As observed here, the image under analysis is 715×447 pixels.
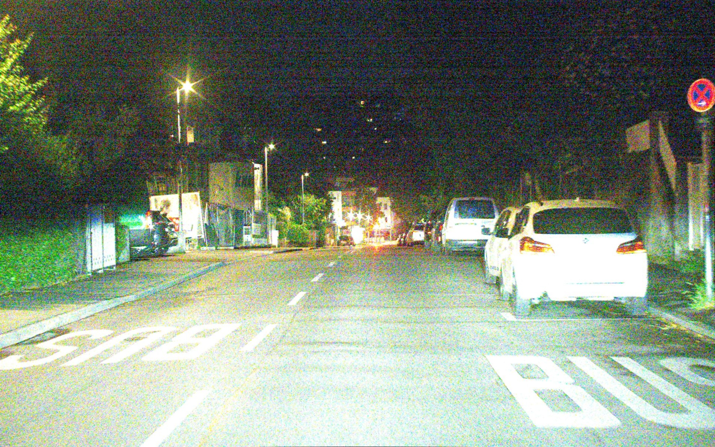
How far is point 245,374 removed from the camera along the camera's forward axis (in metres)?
11.3

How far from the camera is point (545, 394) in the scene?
32.5 ft

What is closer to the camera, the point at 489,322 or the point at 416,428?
the point at 416,428

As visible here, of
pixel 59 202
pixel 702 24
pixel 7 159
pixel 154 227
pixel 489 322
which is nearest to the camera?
pixel 489 322

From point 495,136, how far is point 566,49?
67.0 feet

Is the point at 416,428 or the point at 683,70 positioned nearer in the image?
the point at 416,428

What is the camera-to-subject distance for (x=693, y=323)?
15.3 metres

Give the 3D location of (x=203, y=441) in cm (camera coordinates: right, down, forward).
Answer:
(-95, 138, 798)

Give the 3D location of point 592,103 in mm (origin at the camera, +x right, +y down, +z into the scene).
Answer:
(6580, -3186, 35387)

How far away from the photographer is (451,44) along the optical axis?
4264 cm

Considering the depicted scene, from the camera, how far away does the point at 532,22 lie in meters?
40.8

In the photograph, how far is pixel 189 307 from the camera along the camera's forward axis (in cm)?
1939

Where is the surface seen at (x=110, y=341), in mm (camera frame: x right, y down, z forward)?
(-2842, 1407, 14801)

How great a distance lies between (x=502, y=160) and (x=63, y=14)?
3066cm

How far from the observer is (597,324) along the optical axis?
1561cm

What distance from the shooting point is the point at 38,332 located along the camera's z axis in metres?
16.2

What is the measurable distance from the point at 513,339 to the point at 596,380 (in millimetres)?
3131

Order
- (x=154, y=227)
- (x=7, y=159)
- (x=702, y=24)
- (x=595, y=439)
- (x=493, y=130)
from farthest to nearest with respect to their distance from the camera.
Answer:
(x=493, y=130), (x=154, y=227), (x=702, y=24), (x=7, y=159), (x=595, y=439)

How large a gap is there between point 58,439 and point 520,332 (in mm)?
7497

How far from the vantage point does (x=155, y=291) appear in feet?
77.7

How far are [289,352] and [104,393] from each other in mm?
2545

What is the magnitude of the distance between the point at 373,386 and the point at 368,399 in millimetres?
502

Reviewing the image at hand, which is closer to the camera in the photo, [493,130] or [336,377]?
[336,377]
